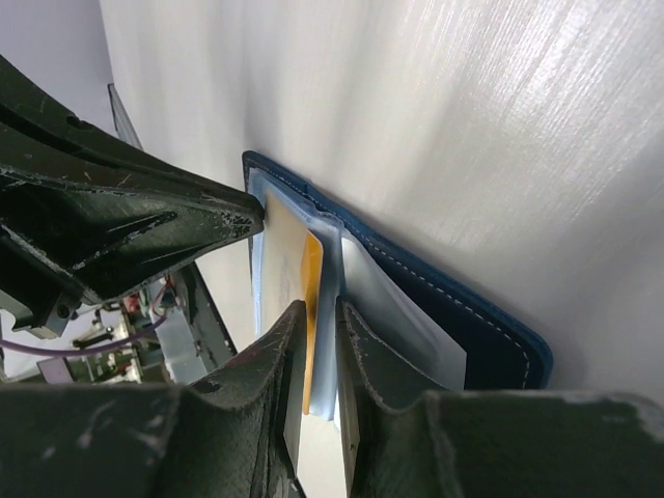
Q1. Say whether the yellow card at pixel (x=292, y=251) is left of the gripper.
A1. Yes

